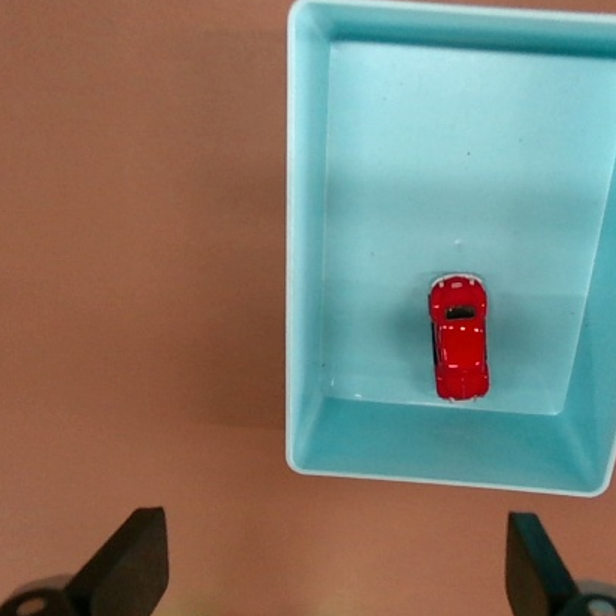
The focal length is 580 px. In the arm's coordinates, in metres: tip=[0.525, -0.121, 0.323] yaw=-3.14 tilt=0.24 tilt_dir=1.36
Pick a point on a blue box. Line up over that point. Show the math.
Blue box: pixel (512, 148)
Spot straight below the gripper: (383, 251)
Error right in the picture ≈ 0.098 m
Error up in the picture ≈ 0.082 m
Picture right, in the arm's axes = (cos(yaw), sin(yaw)) = (cos(-3.14), sin(-3.14)) = (-1.000, -0.002)
Picture up, in the arm's axes = (-sin(yaw), cos(yaw)) = (0.002, -1.000)
Move = error right · picture right + error up · picture up = 0.098 · (-1.000, -0.002) + 0.082 · (0.002, -1.000) = (-0.098, -0.082) m
New position = tip + move = (0.525, -0.121) + (-0.098, -0.082) = (0.427, -0.203) m
Distance to move = √((-0.098)² + (-0.082)²) = 0.128 m
Lined up to begin with (within 0.02 m)? 0.128 ≥ 0.02, so no
